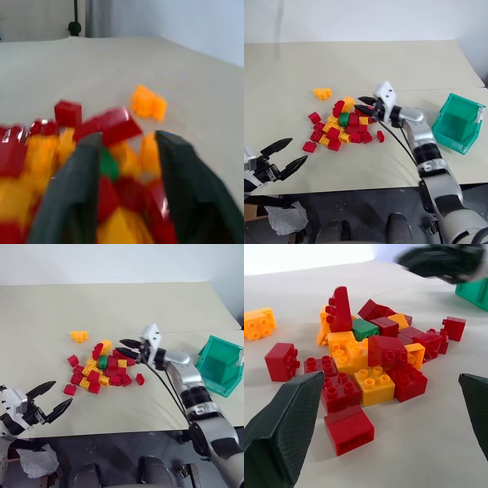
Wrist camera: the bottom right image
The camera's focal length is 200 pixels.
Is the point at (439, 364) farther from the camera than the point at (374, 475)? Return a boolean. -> True
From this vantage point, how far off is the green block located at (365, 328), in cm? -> I'd estimate 25.9cm.
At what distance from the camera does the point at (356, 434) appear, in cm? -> 14.4cm.
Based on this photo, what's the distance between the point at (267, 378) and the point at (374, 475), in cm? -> Somewhere around 16.4cm.
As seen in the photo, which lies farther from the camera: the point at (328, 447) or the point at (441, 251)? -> It's the point at (441, 251).
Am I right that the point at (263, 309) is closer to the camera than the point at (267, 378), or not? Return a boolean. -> False
